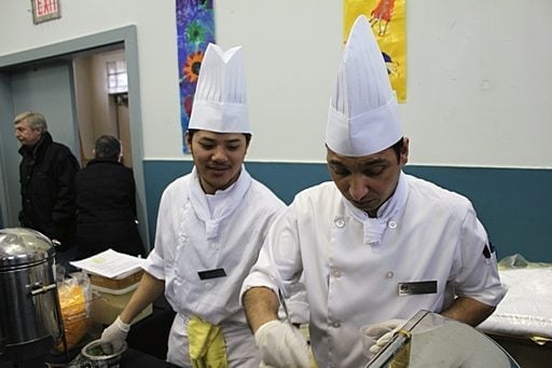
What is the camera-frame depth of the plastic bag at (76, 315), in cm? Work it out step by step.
Opposite edges: (71, 273), (81, 340)
Real span across the view: about 20.3 cm
Apparent span = sqrt((81 - 71)^2 + (340 - 273)^2) = 68 px
Focal length: about 420 px
Depth = focal length * real span / apparent span = 420 * 20.3 / 68 = 125.4 cm
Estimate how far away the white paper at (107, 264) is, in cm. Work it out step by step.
Opposite edges: (70, 263), (146, 259)
Real span across the view: about 27.8 cm
Apparent span = sqrt((146 - 70)^2 + (263 - 259)^2) = 76 px
Depth = focal length * real span / apparent span = 420 * 27.8 / 76 = 153.6 cm
